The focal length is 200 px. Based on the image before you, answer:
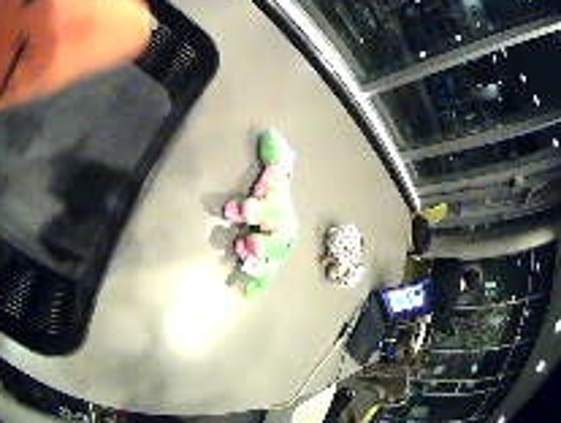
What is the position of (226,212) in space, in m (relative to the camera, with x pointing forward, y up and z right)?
(0.331, -0.004, -0.088)

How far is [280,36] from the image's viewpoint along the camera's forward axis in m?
0.429

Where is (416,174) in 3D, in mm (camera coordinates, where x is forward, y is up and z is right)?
(3225, 493, 2387)

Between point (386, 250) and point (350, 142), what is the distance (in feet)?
1.818

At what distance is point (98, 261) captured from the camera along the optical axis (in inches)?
6.12

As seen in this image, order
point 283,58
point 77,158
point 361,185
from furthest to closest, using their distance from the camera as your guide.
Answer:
point 361,185 > point 283,58 > point 77,158

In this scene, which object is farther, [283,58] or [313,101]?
[313,101]

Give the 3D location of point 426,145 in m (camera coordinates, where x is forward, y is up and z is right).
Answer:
(2.355, 0.749, 2.015)

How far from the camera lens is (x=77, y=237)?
0.184m

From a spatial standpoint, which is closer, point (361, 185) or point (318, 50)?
point (361, 185)

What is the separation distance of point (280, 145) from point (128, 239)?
29.1 cm

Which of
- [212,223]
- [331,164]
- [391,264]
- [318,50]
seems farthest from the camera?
[318,50]

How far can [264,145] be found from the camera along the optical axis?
35.9cm

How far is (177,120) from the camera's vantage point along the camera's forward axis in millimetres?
167

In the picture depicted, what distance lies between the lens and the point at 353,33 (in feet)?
4.606

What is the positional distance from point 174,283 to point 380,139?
92.60 inches

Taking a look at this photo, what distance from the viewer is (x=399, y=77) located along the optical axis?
4.936 feet

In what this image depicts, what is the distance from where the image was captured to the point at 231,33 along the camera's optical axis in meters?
0.322

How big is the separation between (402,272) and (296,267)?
103.9 cm

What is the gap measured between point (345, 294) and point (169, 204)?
1.970 feet

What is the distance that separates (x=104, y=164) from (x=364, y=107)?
209.7cm

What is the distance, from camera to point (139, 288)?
25.3 centimetres

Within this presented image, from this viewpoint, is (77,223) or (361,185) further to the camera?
(361,185)
